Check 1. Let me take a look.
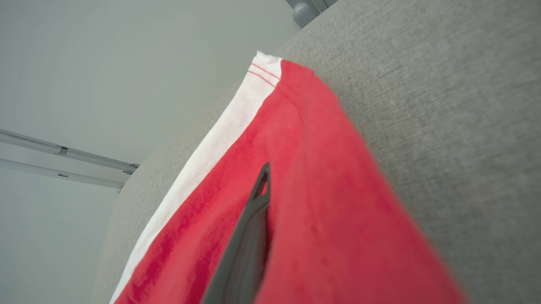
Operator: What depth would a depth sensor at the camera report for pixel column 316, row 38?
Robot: 6 inches
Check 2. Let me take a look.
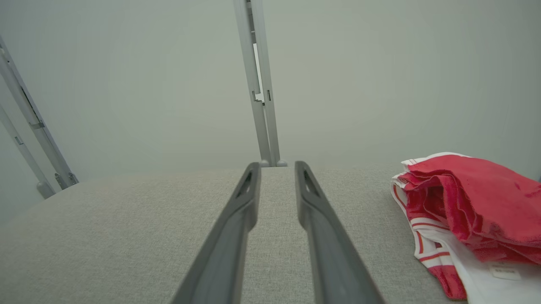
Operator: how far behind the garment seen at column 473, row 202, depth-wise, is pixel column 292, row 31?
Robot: 17 inches
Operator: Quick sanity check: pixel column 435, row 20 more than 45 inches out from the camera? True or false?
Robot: false
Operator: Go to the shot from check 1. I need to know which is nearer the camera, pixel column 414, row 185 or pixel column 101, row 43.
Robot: pixel column 414, row 185
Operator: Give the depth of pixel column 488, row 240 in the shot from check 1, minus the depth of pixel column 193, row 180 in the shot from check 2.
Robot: -16 inches
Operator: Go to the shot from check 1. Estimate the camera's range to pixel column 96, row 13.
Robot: 16 inches
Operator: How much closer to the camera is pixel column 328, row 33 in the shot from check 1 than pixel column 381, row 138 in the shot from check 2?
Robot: 22 inches
